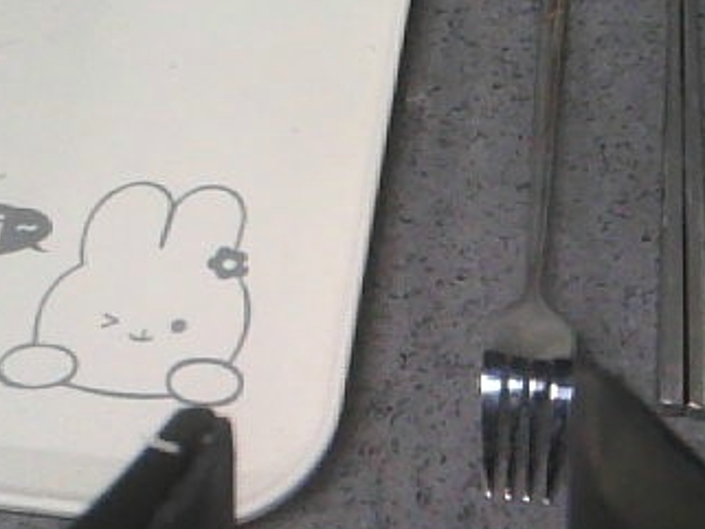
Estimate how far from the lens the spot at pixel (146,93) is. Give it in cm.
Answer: ~35.2 centimetres
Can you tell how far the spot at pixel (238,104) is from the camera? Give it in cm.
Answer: ~34.7 centimetres
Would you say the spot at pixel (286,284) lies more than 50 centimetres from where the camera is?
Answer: no
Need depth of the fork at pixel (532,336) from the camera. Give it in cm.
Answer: ~29.0 centimetres
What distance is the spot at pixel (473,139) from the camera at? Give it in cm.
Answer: ~33.4 centimetres
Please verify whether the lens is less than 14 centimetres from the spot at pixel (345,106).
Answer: no
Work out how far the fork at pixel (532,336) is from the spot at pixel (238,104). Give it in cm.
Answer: ~12.4 centimetres
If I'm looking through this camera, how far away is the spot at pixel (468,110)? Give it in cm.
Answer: ~34.1 centimetres
